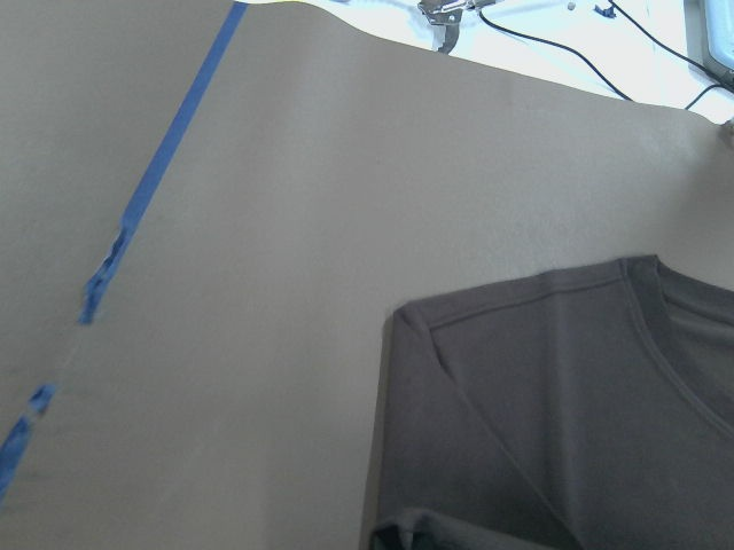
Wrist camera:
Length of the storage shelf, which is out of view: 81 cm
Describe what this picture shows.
A dark grey T-shirt lies on a plain greyish-beige surface marked with a broken strip of blue tape, with cables and some equipment on a bright area beyond the edge.
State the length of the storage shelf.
The storage shelf is 81 cm long.
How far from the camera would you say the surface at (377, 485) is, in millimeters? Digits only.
238
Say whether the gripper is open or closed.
The gripper can't be made out clearly enough to tell.
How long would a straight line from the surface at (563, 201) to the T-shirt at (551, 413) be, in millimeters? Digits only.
141
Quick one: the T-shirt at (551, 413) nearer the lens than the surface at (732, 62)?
Yes
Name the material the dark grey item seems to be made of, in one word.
Fabric
